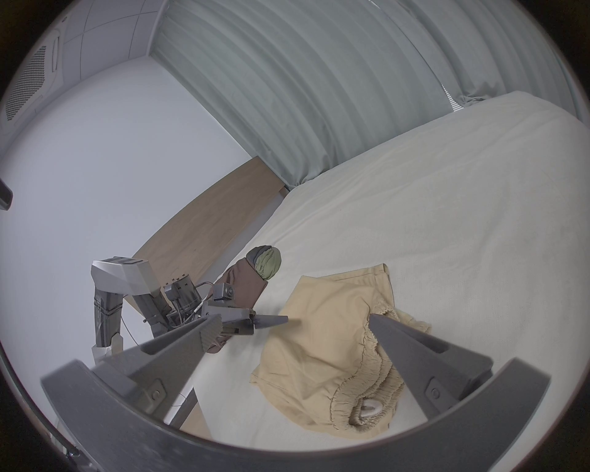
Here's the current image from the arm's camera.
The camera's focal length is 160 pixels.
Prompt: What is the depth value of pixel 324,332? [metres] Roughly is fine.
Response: Around 0.23 m.

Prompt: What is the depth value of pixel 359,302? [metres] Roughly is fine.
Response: Around 0.22 m.

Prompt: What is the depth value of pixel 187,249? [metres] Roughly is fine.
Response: Around 0.88 m.

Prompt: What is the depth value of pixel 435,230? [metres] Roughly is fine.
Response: Around 0.23 m.

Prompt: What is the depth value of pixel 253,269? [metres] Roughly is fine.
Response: Around 0.59 m.

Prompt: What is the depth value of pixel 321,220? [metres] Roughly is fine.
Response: Around 0.60 m.

